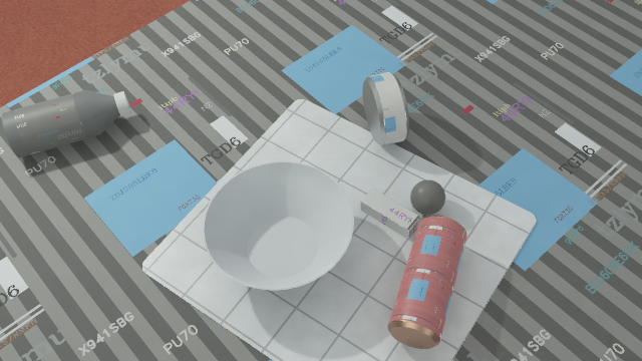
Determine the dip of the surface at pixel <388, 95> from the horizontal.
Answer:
20°.
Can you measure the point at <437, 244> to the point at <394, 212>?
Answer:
81 mm.
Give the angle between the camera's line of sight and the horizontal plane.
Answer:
54°.
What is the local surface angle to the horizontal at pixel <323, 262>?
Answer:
51°.
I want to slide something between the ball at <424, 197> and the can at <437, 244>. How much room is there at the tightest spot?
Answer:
19 mm.
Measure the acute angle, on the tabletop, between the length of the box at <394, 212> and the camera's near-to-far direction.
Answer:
48°.
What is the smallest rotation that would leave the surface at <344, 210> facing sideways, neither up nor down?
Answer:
31°.
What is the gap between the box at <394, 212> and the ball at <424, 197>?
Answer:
6 mm.
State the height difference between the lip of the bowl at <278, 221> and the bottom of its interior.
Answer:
52 mm.
